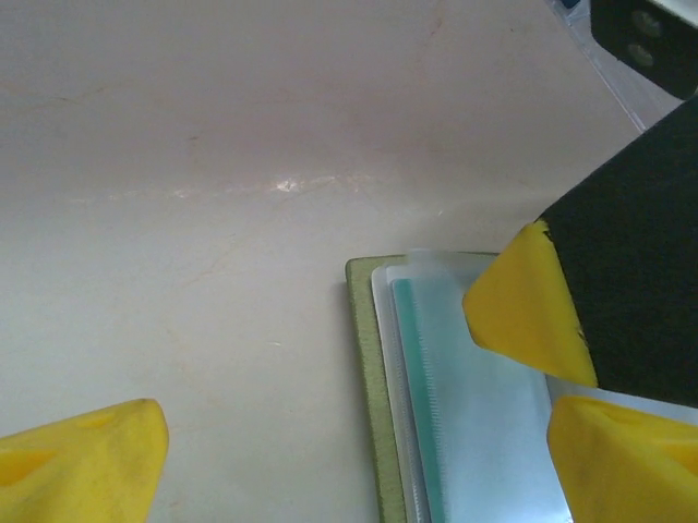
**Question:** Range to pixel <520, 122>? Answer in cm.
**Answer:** Close to 21.6 cm.

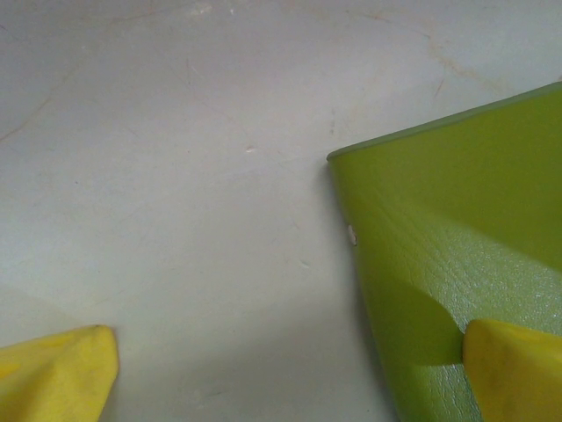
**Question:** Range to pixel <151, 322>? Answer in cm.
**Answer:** Close to 9.4 cm.

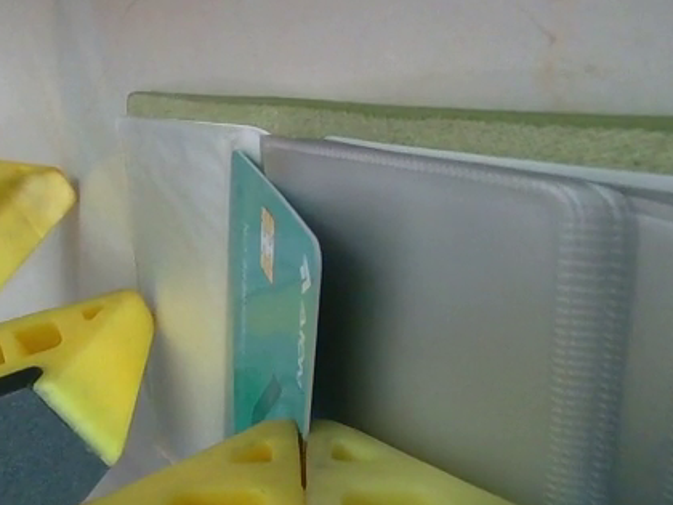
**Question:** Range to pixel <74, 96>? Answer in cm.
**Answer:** Close to 20.9 cm.

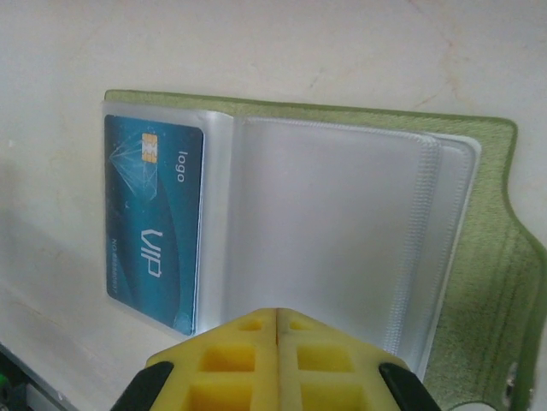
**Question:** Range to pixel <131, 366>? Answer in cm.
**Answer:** Close to 18.6 cm.

